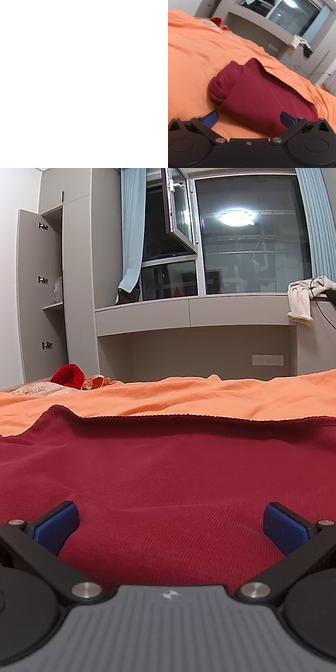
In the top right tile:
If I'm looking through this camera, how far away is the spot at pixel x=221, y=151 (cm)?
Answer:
4.8 cm or so.
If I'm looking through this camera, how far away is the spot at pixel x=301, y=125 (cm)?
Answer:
7.7 cm or so.
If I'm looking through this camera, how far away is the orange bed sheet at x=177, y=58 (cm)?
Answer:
14.8 cm or so.
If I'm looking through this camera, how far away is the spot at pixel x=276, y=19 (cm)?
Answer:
208.5 cm or so.
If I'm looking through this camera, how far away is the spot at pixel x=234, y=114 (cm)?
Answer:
14.1 cm or so.
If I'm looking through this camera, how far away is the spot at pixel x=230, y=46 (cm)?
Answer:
43.4 cm or so.
